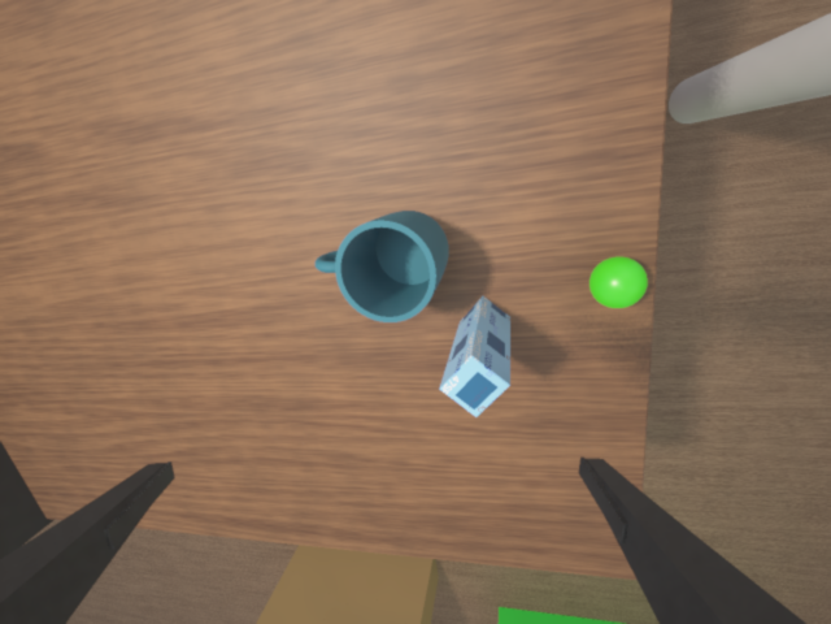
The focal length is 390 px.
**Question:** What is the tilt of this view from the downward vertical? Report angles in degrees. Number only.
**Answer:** 24

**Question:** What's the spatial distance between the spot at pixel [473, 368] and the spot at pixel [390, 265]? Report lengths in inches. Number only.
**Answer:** 6.4

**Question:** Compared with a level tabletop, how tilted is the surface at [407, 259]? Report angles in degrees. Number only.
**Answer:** 0

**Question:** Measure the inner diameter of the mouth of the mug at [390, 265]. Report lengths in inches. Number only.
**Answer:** 2.8

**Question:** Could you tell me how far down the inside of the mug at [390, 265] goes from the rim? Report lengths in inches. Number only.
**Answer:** 3.3

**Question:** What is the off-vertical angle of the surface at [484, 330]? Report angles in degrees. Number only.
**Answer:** 0

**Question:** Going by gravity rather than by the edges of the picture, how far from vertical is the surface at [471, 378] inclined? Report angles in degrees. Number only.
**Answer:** 90

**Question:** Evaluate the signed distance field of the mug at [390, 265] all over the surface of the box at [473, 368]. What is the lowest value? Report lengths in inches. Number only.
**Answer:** 1.7

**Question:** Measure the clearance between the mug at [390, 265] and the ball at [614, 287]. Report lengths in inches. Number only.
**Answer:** 4.9

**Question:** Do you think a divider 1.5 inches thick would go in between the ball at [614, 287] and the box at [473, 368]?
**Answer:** Yes

